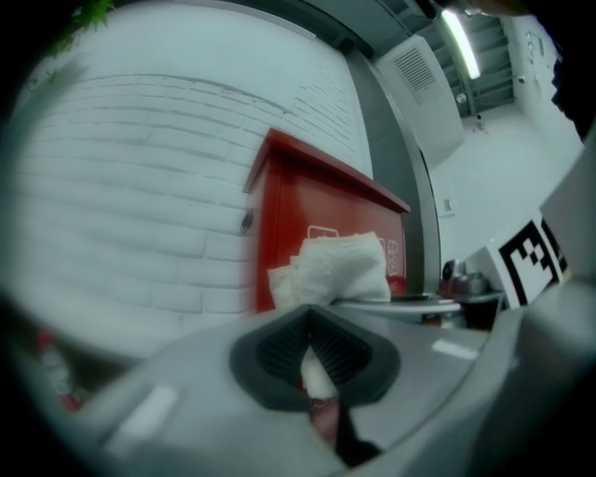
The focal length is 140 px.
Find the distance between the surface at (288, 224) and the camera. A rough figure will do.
14cm
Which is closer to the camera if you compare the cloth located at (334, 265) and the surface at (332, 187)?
the cloth located at (334, 265)
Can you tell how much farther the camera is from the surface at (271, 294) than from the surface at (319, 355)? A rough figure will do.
3cm
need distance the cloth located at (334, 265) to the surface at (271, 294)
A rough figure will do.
6cm
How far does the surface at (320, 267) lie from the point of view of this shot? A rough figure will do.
11cm
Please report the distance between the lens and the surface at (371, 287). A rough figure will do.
11cm
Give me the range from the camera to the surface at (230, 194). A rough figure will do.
32cm
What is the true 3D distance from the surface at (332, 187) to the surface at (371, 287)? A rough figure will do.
13cm
